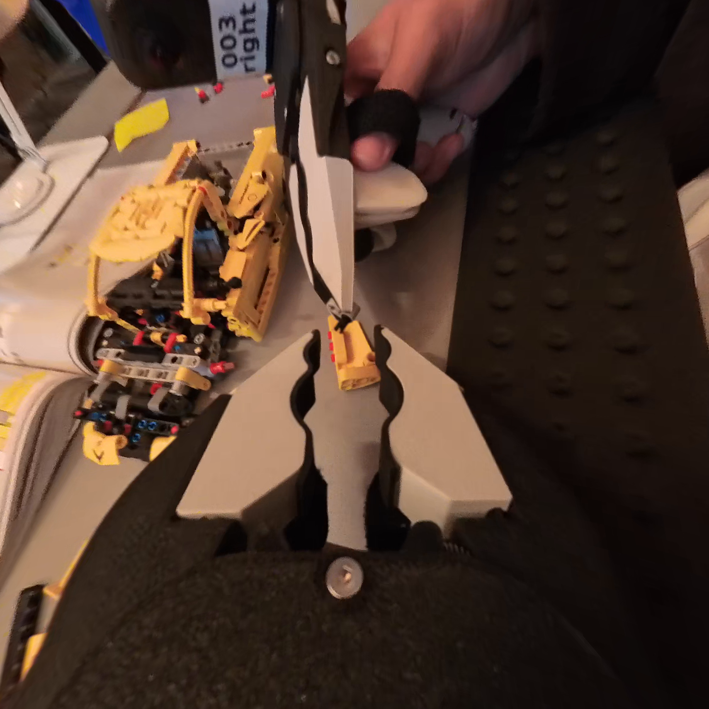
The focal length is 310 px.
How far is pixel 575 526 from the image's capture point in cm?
6.0

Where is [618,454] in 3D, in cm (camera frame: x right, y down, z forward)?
(9.8, 3.8, 11.6)

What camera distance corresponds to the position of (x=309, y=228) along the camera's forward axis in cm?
16.5

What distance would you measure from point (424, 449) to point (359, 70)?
19.0 centimetres

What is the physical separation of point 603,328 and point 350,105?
149mm

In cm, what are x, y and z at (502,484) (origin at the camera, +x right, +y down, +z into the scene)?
(3.2, 2.9, 6.8)

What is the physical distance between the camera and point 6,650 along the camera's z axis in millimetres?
160

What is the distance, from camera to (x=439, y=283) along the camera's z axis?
19.8 centimetres

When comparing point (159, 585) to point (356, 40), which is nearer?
point (159, 585)

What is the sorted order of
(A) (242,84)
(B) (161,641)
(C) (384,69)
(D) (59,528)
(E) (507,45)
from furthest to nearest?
(A) (242,84) > (D) (59,528) > (E) (507,45) > (C) (384,69) > (B) (161,641)

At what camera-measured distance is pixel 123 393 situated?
0.665 feet

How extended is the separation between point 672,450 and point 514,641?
11.5 centimetres

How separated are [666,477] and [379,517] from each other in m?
0.11

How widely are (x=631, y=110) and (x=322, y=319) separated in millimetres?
215

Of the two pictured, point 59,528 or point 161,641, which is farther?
point 59,528

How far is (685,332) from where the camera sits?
4.96 inches

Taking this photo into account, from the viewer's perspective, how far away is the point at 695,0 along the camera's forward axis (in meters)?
0.15

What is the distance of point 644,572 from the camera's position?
0.329 feet

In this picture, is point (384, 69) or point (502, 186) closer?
point (384, 69)

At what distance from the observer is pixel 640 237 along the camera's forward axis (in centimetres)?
14.9

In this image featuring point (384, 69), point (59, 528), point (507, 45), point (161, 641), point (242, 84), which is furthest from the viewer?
point (242, 84)

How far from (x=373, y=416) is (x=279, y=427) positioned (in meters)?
0.10

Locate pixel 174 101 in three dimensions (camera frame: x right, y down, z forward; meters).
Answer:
(-0.241, -0.338, 0.422)
